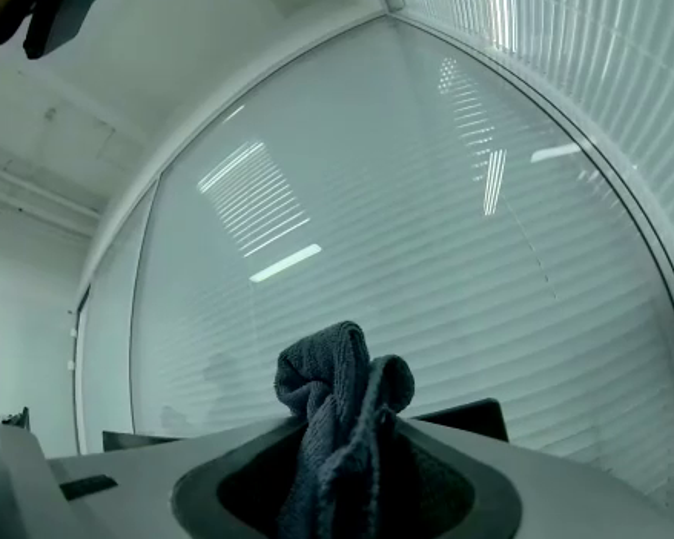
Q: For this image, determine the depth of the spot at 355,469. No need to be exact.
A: Approximately 0.06 m.
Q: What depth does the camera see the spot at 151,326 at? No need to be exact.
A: 0.61 m from the camera.
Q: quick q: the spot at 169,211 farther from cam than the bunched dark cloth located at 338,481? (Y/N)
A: Y
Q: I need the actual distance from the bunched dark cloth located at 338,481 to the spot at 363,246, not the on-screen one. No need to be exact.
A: Close to 0.32 m.
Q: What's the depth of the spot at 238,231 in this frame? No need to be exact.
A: I'd say 0.52 m.
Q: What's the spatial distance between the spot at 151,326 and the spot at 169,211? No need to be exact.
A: About 0.44 m apart.
